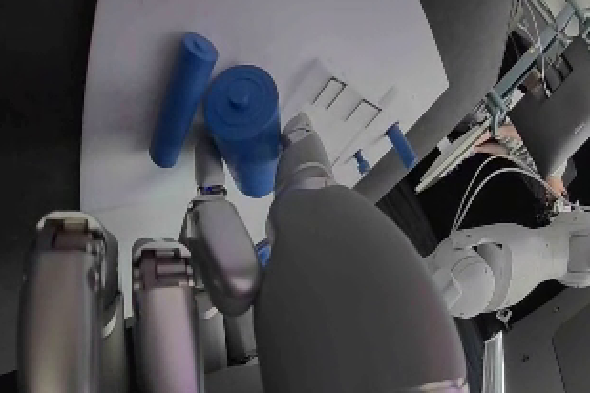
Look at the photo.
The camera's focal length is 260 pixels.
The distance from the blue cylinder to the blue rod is 2.6 cm.
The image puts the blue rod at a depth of 8.7 cm.
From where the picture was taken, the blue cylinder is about 10.2 cm away.
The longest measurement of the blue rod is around 4.7 cm.
